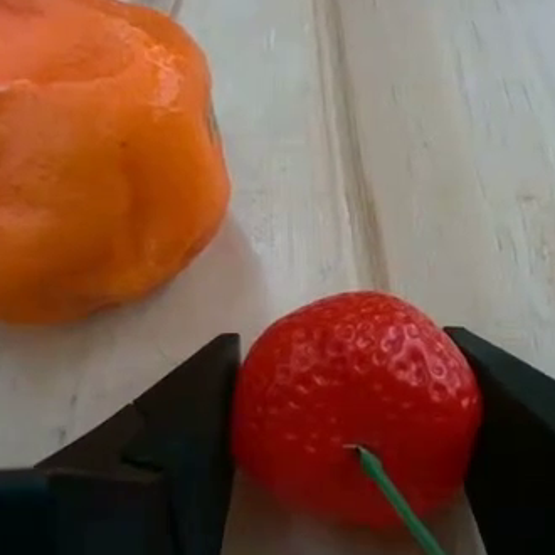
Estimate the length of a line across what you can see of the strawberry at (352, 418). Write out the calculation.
True size ≈ 3.5 cm
Edges: (324, 517), (389, 296)
Apparent size = √((389 − 324)² + (517 − 296)²) = 230 px
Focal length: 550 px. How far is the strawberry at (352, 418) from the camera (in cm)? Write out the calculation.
Depth = focal length × true size / apparent size = 550 × 3.5 / 230 = 8.4 cm
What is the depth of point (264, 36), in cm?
18.4
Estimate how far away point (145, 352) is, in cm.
12.1
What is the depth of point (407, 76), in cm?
16.5
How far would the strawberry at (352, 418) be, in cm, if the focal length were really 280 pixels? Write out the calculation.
Depth = focal length × true size / apparent size = 280 × 3.5 / 230 = 4.3 cm
